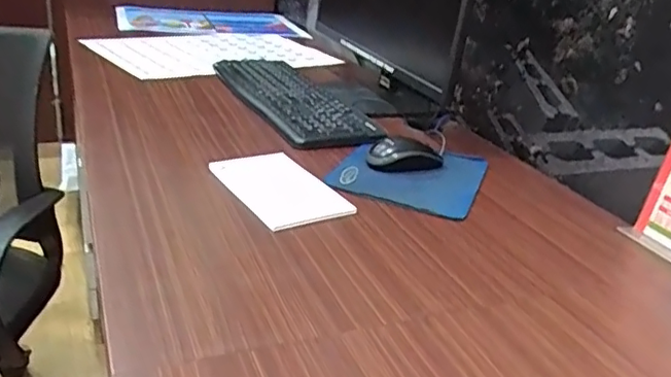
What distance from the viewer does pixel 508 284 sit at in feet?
1.837

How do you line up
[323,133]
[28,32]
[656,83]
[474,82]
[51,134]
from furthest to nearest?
1. [51,134]
2. [28,32]
3. [474,82]
4. [323,133]
5. [656,83]

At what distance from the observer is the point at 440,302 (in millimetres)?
531

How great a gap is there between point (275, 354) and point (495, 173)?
19.44 inches

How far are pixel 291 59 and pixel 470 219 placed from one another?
785mm

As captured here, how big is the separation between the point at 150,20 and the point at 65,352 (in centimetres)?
87.4

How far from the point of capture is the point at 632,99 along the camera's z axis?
747 millimetres

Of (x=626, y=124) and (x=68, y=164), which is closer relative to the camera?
(x=626, y=124)

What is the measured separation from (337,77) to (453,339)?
0.949 metres

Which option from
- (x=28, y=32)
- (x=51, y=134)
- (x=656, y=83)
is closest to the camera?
(x=656, y=83)

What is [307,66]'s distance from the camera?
137.7 cm

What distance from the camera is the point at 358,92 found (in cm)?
105.8

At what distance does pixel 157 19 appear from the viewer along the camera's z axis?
1.467 metres

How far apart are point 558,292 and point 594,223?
0.217 m

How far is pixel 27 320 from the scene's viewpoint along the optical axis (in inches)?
39.67

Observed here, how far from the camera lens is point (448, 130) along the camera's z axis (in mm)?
1040

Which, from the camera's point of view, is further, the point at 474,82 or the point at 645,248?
the point at 474,82

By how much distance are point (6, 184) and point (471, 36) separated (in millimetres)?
1912

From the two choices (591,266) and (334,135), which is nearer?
(591,266)

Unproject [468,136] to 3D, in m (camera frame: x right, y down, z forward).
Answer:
(0.230, -0.090, 1.031)

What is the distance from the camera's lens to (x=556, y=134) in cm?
87.1

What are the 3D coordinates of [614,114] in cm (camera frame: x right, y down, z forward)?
(36.1, -9.5, 77.2)

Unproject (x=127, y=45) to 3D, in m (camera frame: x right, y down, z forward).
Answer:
(-0.470, -0.322, 1.348)
